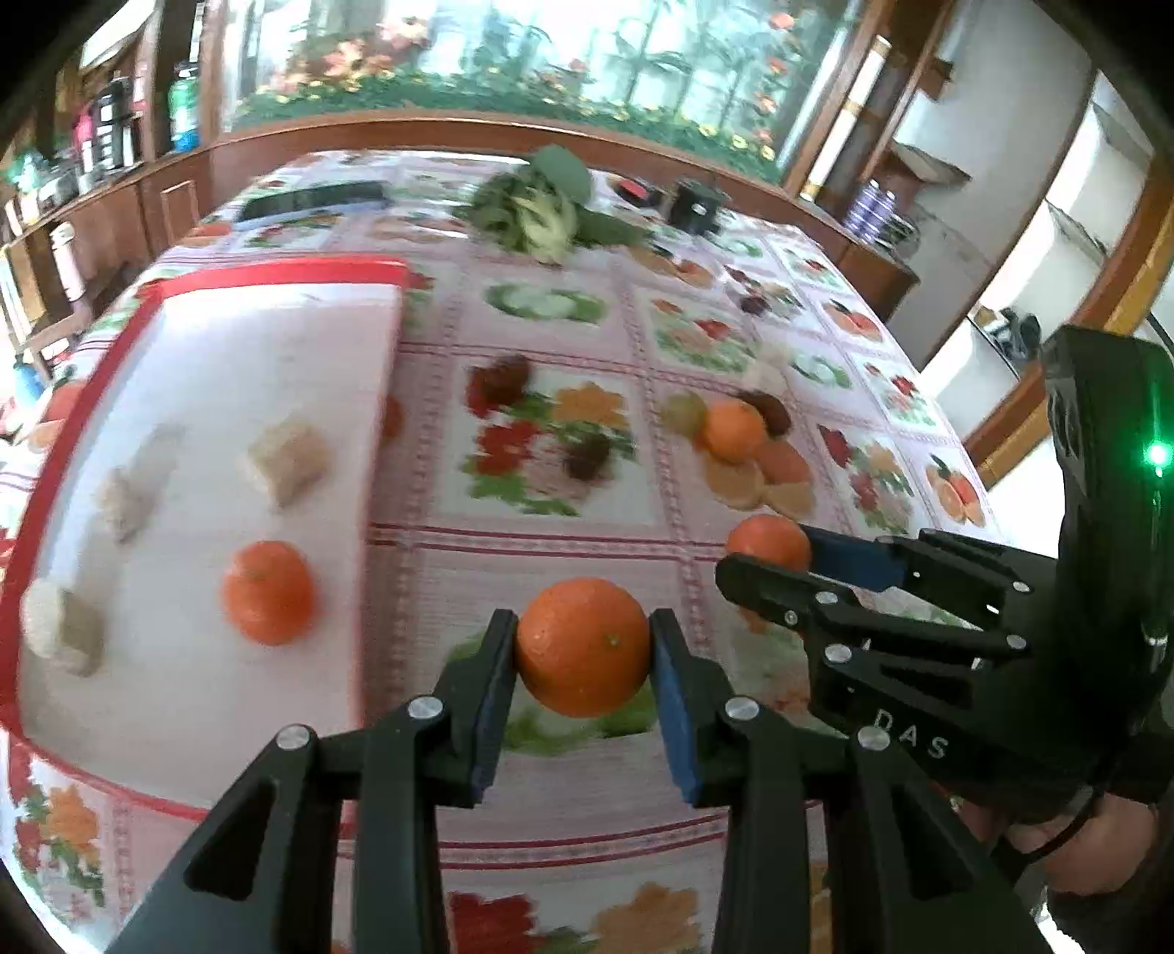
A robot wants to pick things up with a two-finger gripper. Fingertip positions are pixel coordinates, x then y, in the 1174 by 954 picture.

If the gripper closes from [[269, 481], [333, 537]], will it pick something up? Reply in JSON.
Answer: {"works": false, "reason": "finger_hits_object"}

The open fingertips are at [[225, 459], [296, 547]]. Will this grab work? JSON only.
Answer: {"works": false, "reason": "blocked"}

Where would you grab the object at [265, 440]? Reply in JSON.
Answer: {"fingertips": [[237, 511], [343, 434]]}

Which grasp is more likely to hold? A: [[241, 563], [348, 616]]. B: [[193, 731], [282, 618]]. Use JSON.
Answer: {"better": "A", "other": "finger_hits_object"}

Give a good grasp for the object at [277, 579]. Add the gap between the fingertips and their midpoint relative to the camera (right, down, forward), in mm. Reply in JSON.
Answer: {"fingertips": [[231, 660], [332, 553]], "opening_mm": 59, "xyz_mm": [-109, 36, 135]}

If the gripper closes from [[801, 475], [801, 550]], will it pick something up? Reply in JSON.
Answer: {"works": false, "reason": "misses"}

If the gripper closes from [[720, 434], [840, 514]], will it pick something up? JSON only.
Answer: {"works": false, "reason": "finger_hits_object"}

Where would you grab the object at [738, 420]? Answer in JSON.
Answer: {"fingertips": [[641, 390], [773, 475]]}

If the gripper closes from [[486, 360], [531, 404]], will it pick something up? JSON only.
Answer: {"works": true}

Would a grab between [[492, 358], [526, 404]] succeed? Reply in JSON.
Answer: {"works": true}

